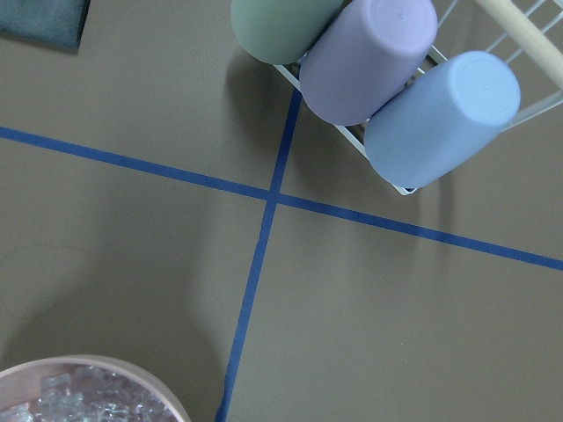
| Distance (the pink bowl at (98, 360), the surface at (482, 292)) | 14.0 in |
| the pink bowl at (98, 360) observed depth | 11.3 in |
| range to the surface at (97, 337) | 14.6 in |
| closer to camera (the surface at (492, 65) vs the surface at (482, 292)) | the surface at (492, 65) |
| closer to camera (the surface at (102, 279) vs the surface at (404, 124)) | the surface at (404, 124) |
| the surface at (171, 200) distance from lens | 15.3 in |
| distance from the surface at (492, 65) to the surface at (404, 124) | 2.6 in |
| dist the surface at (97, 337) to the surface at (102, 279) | 2.1 in |
